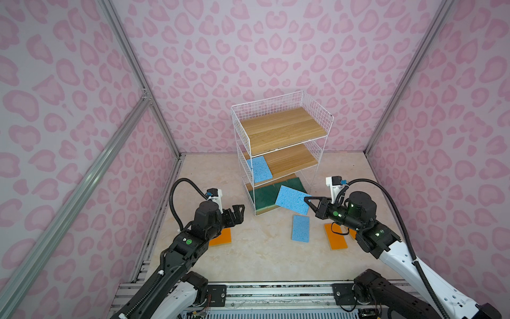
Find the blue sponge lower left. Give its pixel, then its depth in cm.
(261, 171), 80.4 cm
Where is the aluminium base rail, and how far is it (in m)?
(320, 295), 0.760 m
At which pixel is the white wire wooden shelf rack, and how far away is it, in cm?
(277, 138), 70.0 cm
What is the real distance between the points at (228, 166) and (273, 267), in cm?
60.7
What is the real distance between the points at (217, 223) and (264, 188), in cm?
42.4
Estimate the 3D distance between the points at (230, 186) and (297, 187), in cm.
36.0
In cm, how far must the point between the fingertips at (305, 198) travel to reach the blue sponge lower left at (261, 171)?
20.4
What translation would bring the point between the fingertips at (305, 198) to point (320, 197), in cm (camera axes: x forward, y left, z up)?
-5.2, -3.9, 0.8
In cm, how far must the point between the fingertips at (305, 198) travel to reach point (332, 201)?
10.9
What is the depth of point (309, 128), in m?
0.74
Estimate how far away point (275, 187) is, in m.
1.04
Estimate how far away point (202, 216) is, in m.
0.56
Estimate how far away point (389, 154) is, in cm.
108.4
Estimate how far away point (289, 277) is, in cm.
79.7
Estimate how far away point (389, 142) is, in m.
1.07
